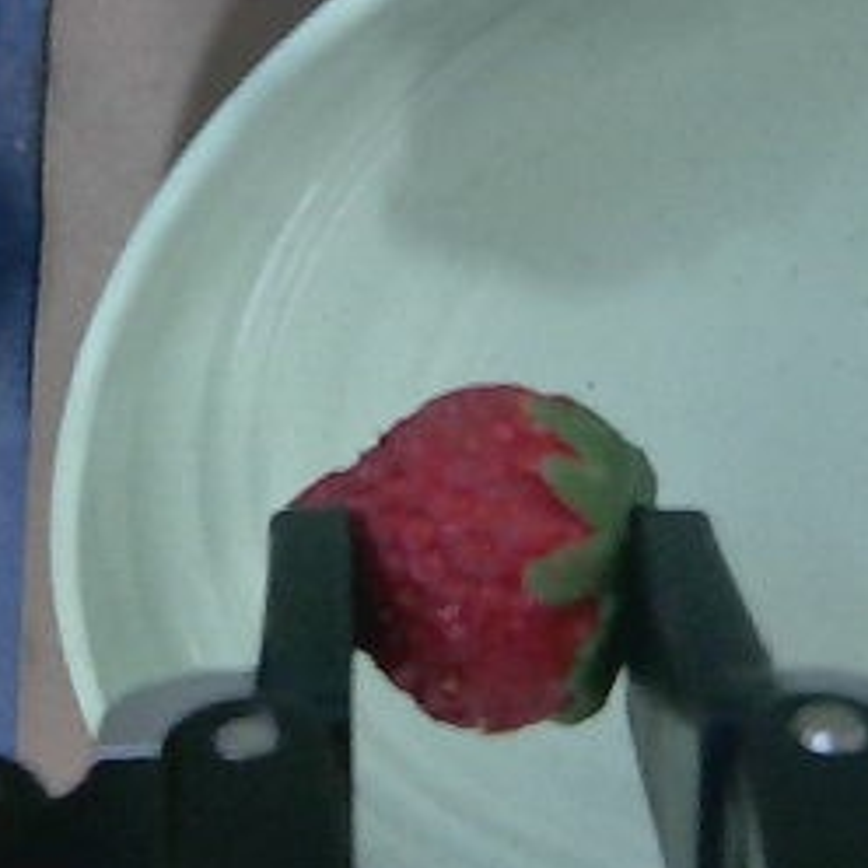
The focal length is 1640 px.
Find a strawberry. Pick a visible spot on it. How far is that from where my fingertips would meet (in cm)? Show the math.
Where the fingertips would meet: at (494, 606), depth ≈ 15.9 cm
Strawberry: at (495, 502), depth ≈ 14.1 cm
Ahead = object depth - fingertip depth = 14.1 - 15.9 = -1.8 cm
Right of the fingertips ≈ -0.1 cm
Down from the fingertips ≈ -1.3 cm
Total distance = √(ahead² + right² + down²) = √((-1.8)² + (-0.1)² + (-1.3)²) = 2.2 cm
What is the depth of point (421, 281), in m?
0.178
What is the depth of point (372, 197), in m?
0.168
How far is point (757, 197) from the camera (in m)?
0.174
